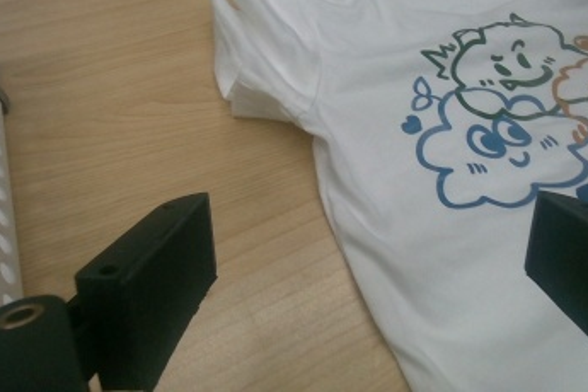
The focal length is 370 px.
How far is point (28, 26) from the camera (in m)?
0.248
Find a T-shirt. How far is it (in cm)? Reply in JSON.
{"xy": [478, 94], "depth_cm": 24.3}
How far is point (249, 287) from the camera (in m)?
0.168
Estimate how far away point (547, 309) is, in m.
0.170
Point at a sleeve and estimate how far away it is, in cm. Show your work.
Position in the image: (266, 57)
Endpoints: (216, 55), (315, 51)
Apparent size = √((315 - 216)² + (55 - 51)²) = 99 px
Actual size ≈ 6.5 cm
Distance = focal length × actual size / apparent size = 370 × 6.5 / 99 = 24.3 cm
